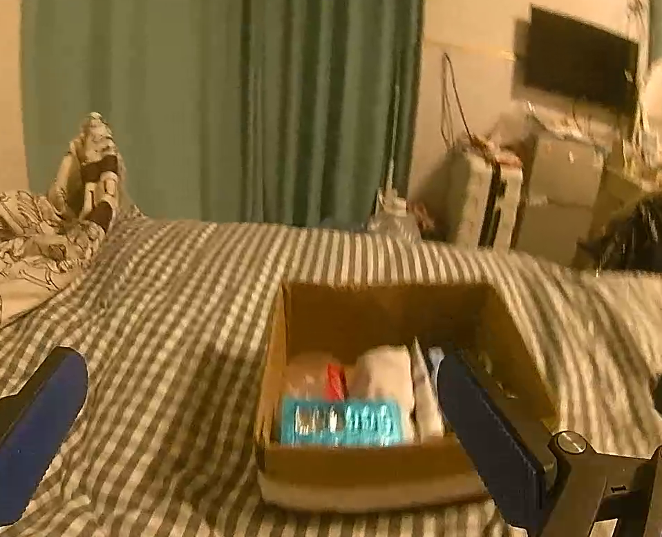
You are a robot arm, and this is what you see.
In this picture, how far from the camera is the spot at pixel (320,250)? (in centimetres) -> 67.1
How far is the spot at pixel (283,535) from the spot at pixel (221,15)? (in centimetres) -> 199.5
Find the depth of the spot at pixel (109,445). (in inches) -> 12.7
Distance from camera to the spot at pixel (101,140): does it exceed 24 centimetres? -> yes
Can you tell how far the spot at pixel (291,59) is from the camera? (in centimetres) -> 208.6
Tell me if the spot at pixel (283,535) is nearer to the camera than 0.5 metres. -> yes
